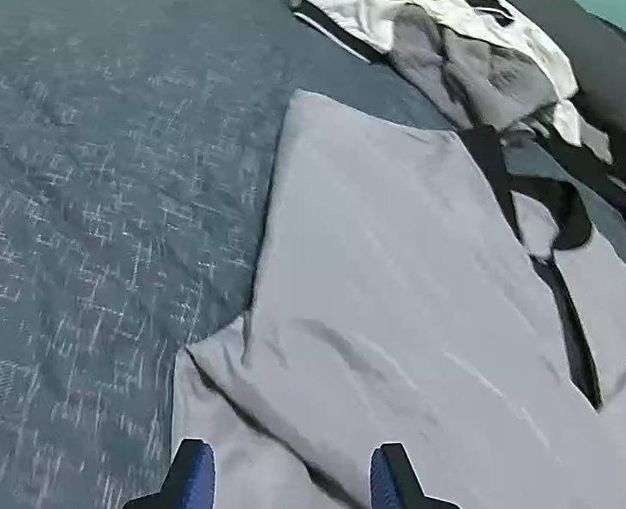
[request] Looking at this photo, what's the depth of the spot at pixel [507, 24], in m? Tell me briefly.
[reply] Somewhere near 0.616 m.
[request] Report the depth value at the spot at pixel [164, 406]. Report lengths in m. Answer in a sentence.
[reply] The spot at pixel [164, 406] sits about 0.194 m away.
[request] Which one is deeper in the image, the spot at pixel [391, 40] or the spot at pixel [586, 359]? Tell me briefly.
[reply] Probably the spot at pixel [391, 40].
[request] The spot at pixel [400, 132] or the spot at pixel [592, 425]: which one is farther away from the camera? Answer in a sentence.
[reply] The more distant is the spot at pixel [400, 132].
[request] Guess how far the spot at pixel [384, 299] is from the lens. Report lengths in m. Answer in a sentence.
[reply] It's 0.258 m away.
